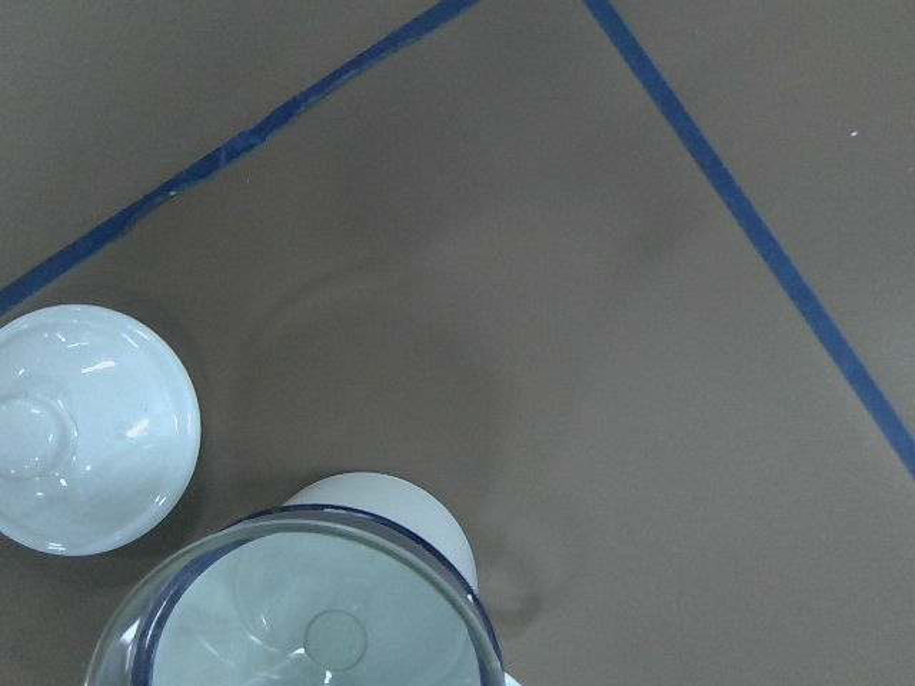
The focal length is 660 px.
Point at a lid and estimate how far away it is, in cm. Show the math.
Pixel: (100, 415)
Edges: (100, 307), (100, 550)
Span in the image = 550 − 307 = 243 px
True span ≈ 10.2 cm
Depth = focal length × true span / span in the image = 660 × 10.2 / 243 = 27.7 cm
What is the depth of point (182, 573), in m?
0.193
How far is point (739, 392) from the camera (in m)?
0.289
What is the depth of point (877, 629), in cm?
28.6
